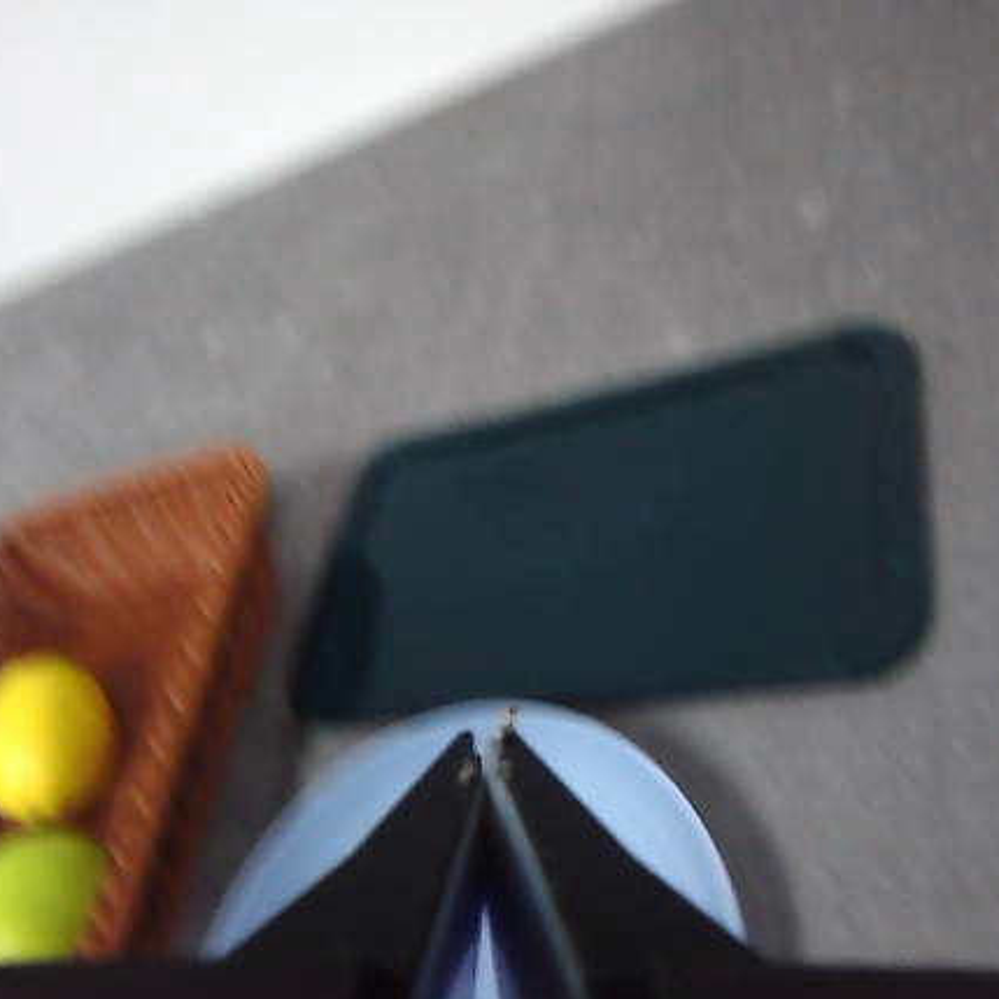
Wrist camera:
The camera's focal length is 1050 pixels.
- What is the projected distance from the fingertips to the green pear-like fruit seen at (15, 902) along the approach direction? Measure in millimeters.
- 210 millimeters
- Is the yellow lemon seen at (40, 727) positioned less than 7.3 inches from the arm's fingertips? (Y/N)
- N
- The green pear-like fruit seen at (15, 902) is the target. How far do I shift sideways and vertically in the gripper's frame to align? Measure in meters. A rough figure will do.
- left 0.17 meters, down 0.19 meters
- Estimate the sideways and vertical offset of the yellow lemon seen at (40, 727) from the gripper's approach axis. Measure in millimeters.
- left 199 millimeters, down 170 millimeters
